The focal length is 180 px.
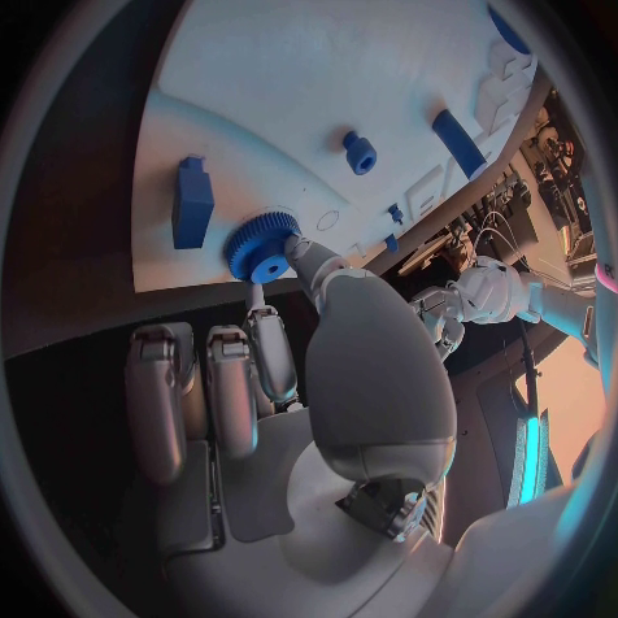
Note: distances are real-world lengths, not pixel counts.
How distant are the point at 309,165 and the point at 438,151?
15.0 centimetres

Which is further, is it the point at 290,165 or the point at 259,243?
the point at 259,243

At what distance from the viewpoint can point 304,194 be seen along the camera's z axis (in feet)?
0.353

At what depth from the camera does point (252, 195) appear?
0.289 feet

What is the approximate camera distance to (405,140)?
0.264 ft

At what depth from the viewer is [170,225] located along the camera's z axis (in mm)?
73

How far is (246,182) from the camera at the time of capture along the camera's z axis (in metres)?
0.079

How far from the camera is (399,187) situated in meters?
0.153

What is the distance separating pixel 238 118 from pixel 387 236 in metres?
0.293

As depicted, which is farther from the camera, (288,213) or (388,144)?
(288,213)

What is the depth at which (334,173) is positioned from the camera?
0.276ft

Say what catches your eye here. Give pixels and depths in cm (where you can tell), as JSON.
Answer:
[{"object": "board", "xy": [322, 75]}, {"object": "gear", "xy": [264, 248], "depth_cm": 11.9}]

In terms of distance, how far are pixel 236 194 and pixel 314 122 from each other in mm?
50

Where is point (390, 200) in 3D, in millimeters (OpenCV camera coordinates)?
(91, -97, 170)

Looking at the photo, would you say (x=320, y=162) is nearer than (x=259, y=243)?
Yes

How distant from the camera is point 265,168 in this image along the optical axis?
77 millimetres

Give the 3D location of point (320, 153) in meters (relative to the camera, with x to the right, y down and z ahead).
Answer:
(0.005, -0.058, 0.069)

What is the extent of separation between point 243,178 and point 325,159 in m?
0.042
